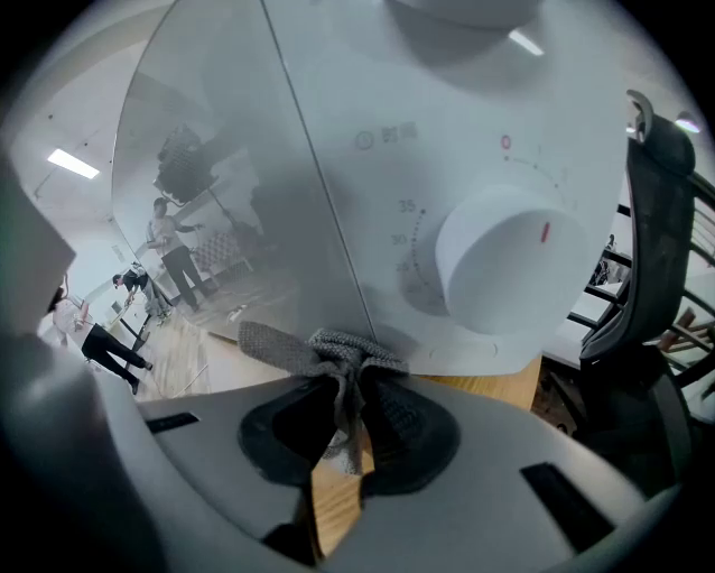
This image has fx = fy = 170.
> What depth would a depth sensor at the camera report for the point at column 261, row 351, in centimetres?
8.4 cm.
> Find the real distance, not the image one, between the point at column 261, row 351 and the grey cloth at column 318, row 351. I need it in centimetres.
3.4 cm.
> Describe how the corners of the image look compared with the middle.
The corners are dark and black, while the middle is brighter.
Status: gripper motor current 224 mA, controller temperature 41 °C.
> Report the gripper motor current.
The gripper motor current is 224 mA.
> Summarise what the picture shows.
A gripper holds a grey cloth in front of a white appliance with a dial and a reflective door, with people and a black chair in the room around it.
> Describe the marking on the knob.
The white knob has a short red line on it.
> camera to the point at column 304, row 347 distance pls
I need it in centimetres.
9.6 cm.
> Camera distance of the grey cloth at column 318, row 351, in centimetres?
10.0 cm.
